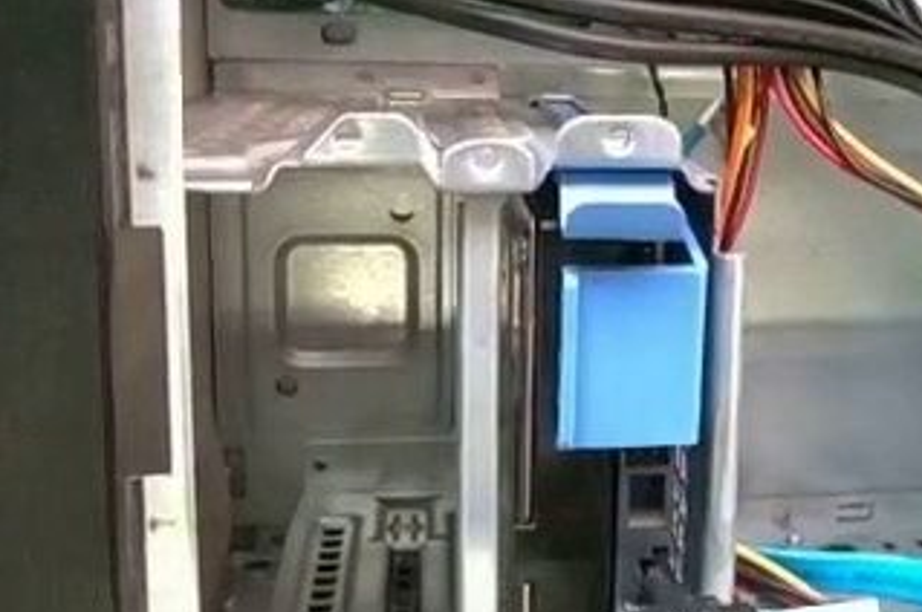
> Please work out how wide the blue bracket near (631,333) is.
about 2.1 cm
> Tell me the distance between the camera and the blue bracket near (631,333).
about 16.3 cm
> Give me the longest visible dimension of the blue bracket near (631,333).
about 4.0 cm
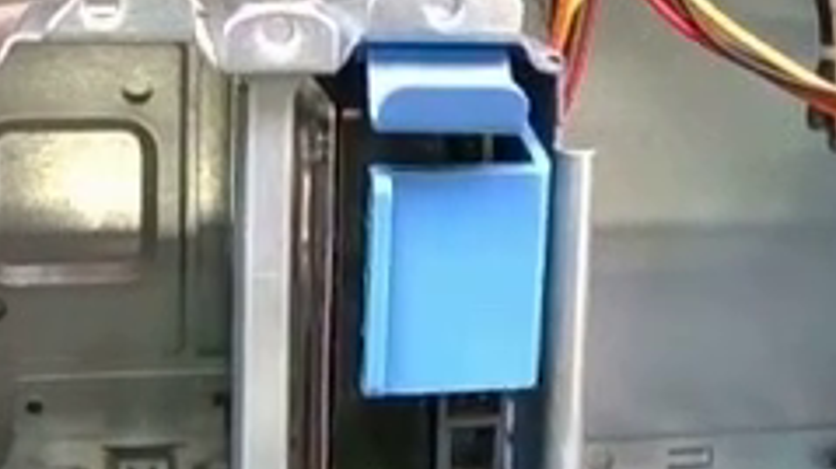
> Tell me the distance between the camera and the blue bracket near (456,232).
about 15.6 cm
